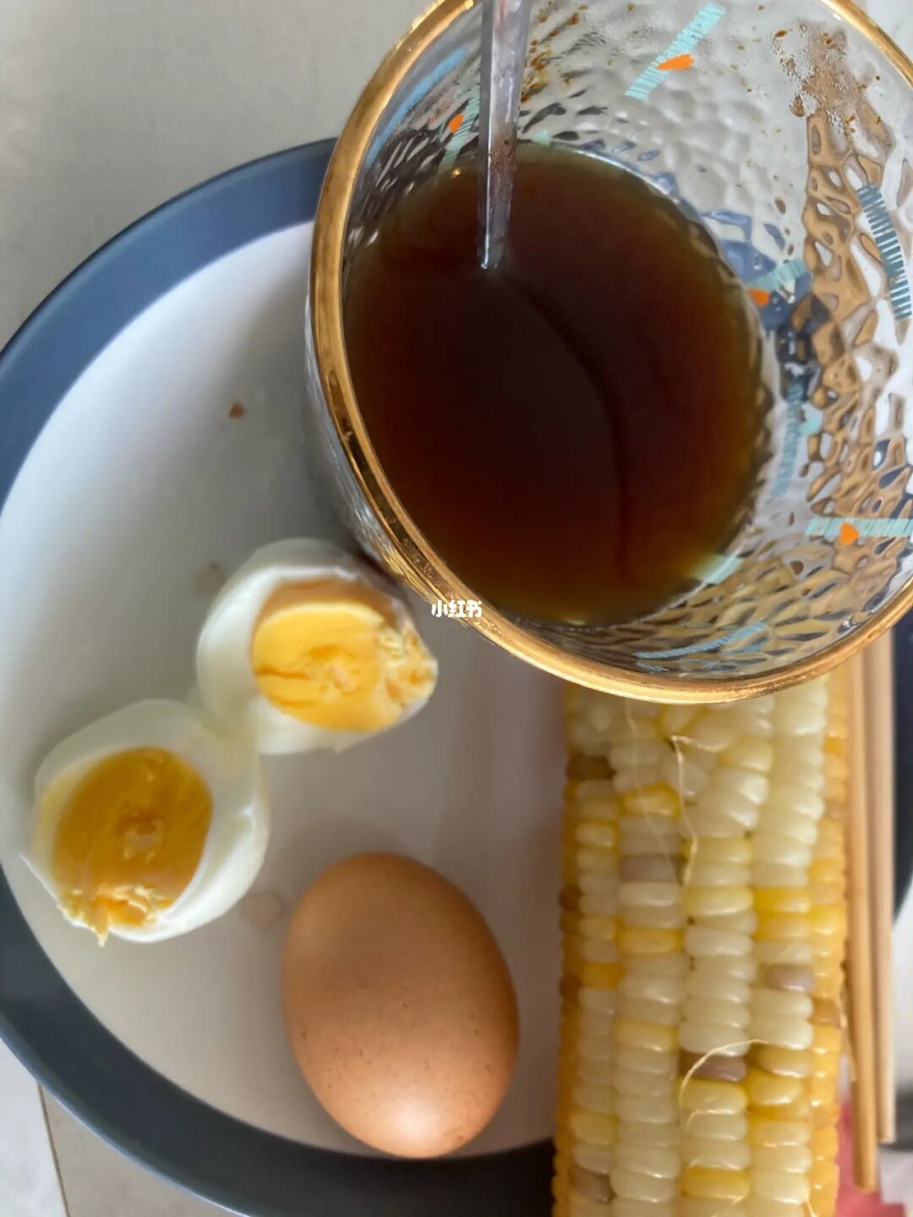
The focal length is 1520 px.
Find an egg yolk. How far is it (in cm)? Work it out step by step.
Pixel: (129, 837)
Opposite edges: (83, 920), (175, 757)
Span in the image = √((175 − 83)² + (920 − 757)²) = 187 px
Physical span ≈ 3.3 cm
Distance = focal length × physical span / span in the image = 1520 × 3.3 / 187 = 26.8 cm
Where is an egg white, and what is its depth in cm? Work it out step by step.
Pixel: (215, 770)
Opposite edges: (62, 742), (261, 863)
Span in the image = √((261 − 62)² + (863 − 742)²) = 233 px
Physical span ≈ 4.2 cm
Distance = focal length × physical span / span in the image = 1520 × 4.2 / 233 = 27.4 cm
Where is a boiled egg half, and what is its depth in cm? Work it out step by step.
Pixel: (149, 823)
Opposite edges: (49, 891), (253, 750)
Span in the image = √((253 − 49)² + (891 − 750)²) = 248 px
Physical span ≈ 4.4 cm
Distance = focal length × physical span / span in the image = 1520 × 4.4 / 248 = 27.0 cm
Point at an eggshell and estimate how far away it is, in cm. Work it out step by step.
Pixel: (399, 1004)
Opposite edges: (355, 856), (443, 1153)
Span in the image = √((443 − 355)² + (1153 − 856)²) = 310 px
Physical span ≈ 5.5 cm
Distance = focal length × physical span / span in the image = 1520 × 5.5 / 310 = 27.0 cm
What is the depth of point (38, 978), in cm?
26.6
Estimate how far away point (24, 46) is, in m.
0.295
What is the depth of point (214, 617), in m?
0.271
